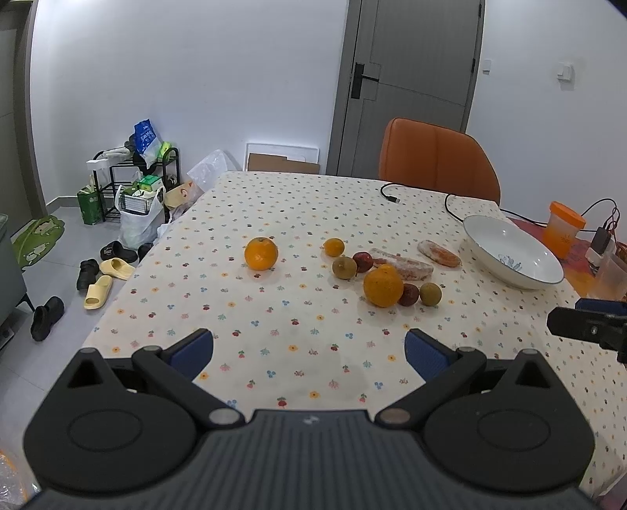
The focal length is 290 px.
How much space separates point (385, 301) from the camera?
0.29 metres

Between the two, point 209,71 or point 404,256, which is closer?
point 404,256

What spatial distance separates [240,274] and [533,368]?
11.80 inches

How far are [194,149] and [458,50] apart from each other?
1.86m

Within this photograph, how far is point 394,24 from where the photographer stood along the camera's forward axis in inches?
50.00

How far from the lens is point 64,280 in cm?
126.3

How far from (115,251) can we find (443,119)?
220.3 cm

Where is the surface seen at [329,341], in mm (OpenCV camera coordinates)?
(16, 72, 261)

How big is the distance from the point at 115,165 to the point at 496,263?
6.946ft

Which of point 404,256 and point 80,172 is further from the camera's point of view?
point 80,172

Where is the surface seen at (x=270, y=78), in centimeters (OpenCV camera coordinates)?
(-24.9, -110.6, 149.3)

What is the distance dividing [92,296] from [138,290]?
124.7 cm

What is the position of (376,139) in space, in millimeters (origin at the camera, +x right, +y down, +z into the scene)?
(403, -776, 1695)

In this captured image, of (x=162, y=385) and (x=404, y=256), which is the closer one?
(x=162, y=385)

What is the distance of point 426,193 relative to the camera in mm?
653

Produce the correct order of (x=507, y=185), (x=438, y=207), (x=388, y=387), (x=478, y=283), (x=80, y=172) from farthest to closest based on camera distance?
(x=80, y=172) > (x=507, y=185) > (x=438, y=207) > (x=478, y=283) > (x=388, y=387)

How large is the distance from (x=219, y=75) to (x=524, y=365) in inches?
75.87

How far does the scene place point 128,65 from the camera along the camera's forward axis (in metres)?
1.33

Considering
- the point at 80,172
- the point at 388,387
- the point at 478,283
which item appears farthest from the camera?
the point at 80,172

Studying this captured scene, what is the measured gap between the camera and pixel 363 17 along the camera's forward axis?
1250 millimetres

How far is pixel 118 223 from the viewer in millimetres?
1780

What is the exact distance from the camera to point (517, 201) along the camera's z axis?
3.803 feet

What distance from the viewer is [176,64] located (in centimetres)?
138.5
